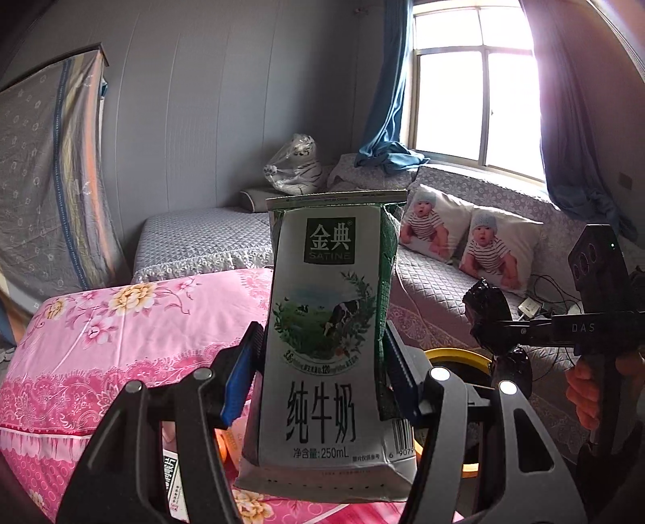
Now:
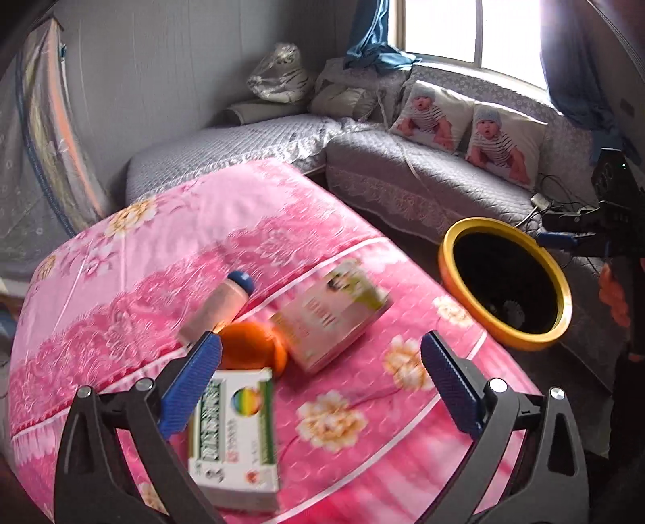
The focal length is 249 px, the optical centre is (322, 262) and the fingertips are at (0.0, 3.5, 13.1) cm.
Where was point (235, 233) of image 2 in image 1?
[212, 346]
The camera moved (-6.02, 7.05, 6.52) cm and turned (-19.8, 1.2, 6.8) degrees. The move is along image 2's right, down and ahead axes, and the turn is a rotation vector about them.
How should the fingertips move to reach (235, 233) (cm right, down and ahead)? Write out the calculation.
Match in image 1: (212, 346)
Lens distortion: too large to triangulate
Depth by eye ≈ 33.0 cm
Right of the camera ≈ -12.2 cm
Down from the camera ≈ -4.0 cm
From the fingertips = (right, down, depth) − fingertips = (-12.2, -4.0, 33.0) − (0.0, 3.5, 13.1) = (-12.2, -7.5, 19.9) cm
If I closed now, would that point be between the fingertips? no
